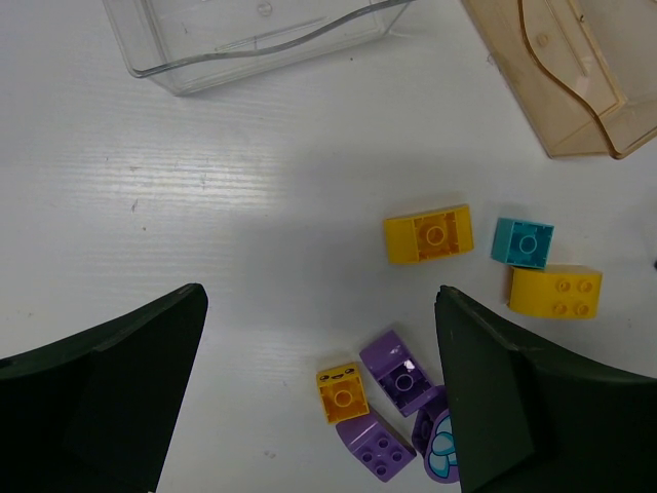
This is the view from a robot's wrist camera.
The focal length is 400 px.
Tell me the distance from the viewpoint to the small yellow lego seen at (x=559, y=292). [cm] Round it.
That's 27cm.
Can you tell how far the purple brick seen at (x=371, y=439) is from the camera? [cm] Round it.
Approximately 30cm.
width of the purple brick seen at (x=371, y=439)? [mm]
Close to 33mm.
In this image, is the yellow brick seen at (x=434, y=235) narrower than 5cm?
yes
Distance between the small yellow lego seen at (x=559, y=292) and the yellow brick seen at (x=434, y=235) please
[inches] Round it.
The distance is about 4in.
